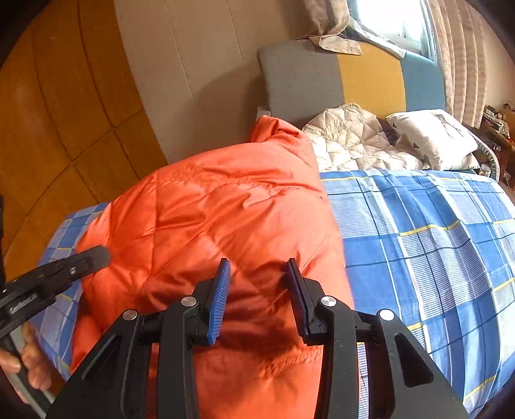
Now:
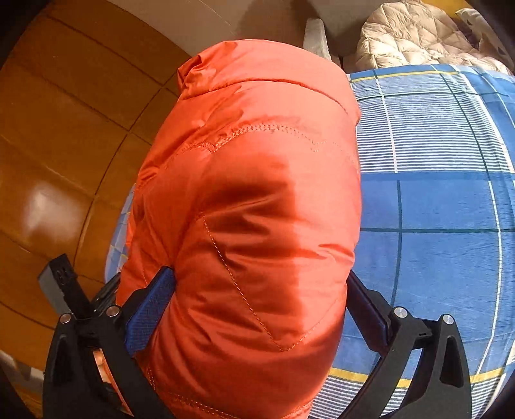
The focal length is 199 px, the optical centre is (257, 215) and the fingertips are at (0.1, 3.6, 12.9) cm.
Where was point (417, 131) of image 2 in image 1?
[337, 217]
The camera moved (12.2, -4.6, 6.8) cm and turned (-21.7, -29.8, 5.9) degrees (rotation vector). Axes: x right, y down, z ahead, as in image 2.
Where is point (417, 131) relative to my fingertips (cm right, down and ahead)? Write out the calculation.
In image 1: (337, 217)
Lens distortion: too large to triangulate
Estimated depth ≈ 12.1 cm
Right of the camera ≈ 14.2 cm
Down from the camera ≈ -7.4 cm
From the fingertips = (right, down, depth) - fingertips = (14.2, -7.4, 12.1) - (0.1, 3.6, 12.9) = (14.1, -11.0, -0.8) cm
If I closed now, would that point be between the fingertips? no
